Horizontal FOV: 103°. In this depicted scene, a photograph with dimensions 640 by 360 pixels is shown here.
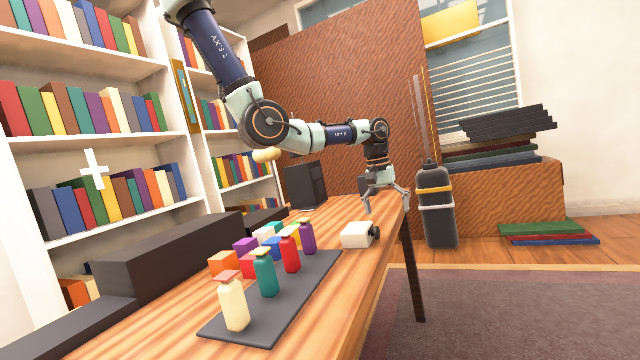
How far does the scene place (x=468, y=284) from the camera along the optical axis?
5.360 ft

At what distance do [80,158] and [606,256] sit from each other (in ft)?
10.85

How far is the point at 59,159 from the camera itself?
4.590 ft

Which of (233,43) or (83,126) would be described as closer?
(83,126)

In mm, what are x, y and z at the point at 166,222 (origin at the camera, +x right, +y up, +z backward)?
(-1124, -311, -1874)

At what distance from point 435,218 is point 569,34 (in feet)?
6.12

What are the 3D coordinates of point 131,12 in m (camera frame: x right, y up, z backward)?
(-1.252, 1.112, -1.700)

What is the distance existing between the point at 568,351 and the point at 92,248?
7.889 ft

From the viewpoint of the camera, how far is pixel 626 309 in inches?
47.59

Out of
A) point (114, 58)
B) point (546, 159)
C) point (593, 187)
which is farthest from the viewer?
point (593, 187)

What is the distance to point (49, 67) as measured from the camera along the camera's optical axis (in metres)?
1.38

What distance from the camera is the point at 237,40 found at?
241.4cm

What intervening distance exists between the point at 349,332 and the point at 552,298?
157.3 cm

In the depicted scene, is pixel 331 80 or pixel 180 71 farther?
pixel 331 80

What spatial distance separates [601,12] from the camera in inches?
78.92

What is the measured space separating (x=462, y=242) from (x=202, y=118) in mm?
2384

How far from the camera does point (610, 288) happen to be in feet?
4.44

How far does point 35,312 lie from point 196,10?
1617mm

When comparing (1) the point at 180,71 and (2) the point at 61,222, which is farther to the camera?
(1) the point at 180,71

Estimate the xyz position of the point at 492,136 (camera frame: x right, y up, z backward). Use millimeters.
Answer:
(1353, 341, -2007)

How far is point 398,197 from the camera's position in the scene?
119.9cm

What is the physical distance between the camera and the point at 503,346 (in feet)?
3.79

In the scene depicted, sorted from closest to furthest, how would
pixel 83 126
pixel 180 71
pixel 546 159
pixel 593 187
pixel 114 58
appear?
pixel 83 126, pixel 114 58, pixel 180 71, pixel 546 159, pixel 593 187
